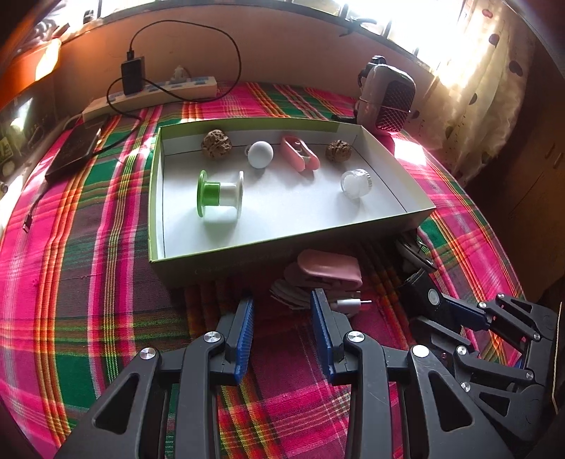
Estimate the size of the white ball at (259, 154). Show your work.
True size ≈ 2.6 cm
Opposite edges: (250, 164), (270, 144)
Size in the image = √((270 − 250)² + (164 − 144)²) = 28 px
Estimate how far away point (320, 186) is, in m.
0.204
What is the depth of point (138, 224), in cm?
14.3
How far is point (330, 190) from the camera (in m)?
0.204
